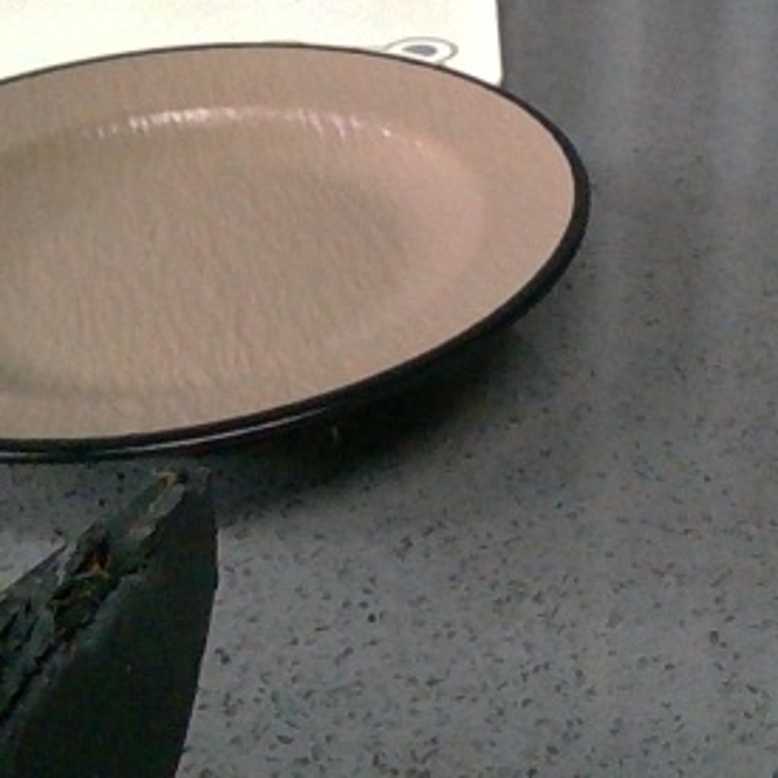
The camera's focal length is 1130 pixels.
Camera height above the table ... 19.3 cm
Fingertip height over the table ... 12.3 cm
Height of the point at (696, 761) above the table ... 0.0 cm
